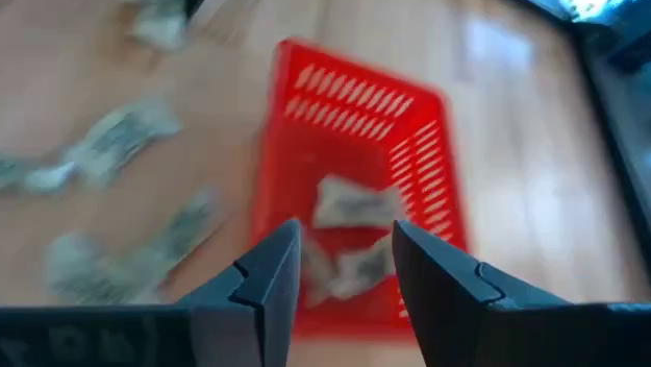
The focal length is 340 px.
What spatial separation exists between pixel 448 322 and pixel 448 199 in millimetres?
129

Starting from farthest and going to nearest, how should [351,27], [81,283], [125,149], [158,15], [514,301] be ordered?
[351,27], [158,15], [125,149], [81,283], [514,301]

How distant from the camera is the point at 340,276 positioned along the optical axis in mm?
182

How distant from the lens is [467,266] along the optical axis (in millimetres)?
76

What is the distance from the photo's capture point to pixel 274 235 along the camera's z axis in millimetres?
92

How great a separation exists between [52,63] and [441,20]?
353 mm

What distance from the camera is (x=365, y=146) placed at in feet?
0.81

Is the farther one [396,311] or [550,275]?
[550,275]

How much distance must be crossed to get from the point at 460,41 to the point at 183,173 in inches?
12.75

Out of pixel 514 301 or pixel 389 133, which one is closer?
pixel 514 301

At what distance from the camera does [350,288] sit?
0.18 metres

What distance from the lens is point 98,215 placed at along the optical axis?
0.539 feet

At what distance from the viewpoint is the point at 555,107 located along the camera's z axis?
386mm

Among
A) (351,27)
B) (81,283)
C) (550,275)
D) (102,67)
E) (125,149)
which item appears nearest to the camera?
(81,283)

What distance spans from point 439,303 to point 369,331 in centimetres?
7.1

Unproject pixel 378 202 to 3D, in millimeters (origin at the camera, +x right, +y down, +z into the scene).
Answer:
(33, 12, 215)

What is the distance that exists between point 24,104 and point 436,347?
21.9cm

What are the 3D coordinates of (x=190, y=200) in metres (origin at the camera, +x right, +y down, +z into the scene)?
(-0.074, 0.009, 0.184)

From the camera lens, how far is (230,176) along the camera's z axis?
0.20 metres

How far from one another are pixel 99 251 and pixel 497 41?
1.449 feet

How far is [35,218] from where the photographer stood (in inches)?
6.06

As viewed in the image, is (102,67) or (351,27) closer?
(102,67)

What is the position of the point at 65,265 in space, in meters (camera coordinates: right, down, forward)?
(-0.117, 0.037, 0.151)
